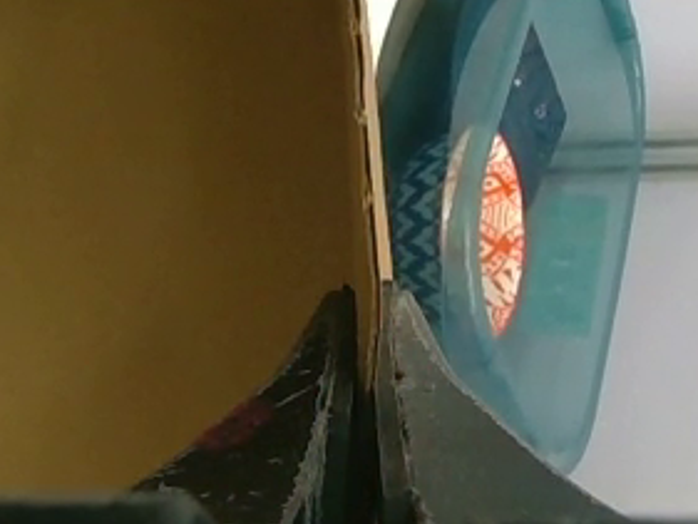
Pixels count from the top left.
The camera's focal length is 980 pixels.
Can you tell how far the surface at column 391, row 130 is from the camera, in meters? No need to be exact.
0.55 meters
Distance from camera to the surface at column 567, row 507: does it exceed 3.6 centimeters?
yep
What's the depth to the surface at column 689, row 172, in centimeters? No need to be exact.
79 centimeters
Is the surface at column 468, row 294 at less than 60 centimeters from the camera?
yep
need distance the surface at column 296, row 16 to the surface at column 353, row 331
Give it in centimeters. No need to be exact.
6 centimeters
